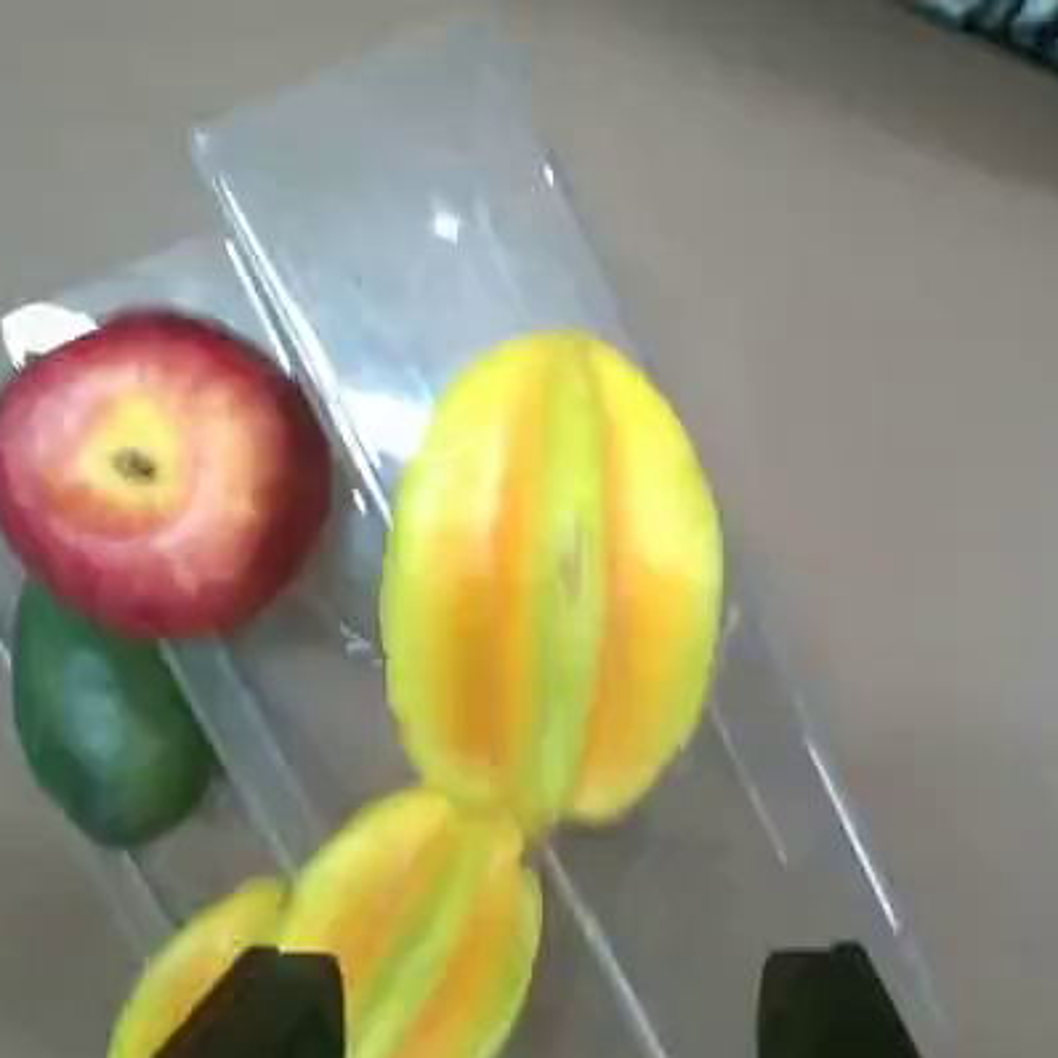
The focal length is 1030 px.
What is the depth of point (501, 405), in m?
0.202
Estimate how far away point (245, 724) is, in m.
0.399
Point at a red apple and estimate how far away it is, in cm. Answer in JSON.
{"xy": [155, 471], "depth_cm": 23.4}
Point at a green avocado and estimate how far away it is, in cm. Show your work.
Location: (107, 713)
Opposite edges: (28, 580), (161, 834)
Span in the image = √((161 − 28)² + (834 − 580)²) = 287 px
Real span ≈ 9.0 cm
Distance = focal length × real span / span in the image = 1030 × 9.0 / 287 = 32.3 cm
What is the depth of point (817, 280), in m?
0.403
